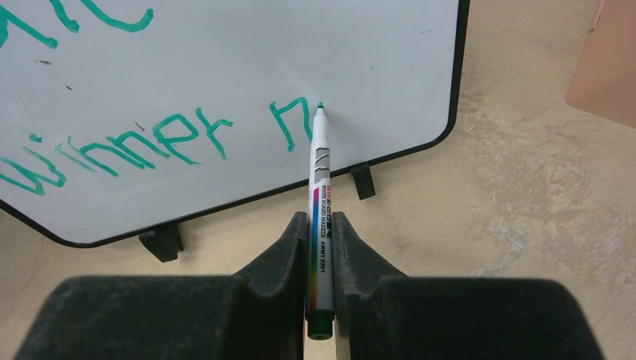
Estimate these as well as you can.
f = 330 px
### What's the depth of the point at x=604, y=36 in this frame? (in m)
0.24 m

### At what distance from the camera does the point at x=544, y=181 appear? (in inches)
10 in

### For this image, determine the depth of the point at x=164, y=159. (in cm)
20 cm

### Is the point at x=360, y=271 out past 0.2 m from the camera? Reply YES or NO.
NO

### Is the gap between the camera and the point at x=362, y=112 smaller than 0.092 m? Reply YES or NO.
NO

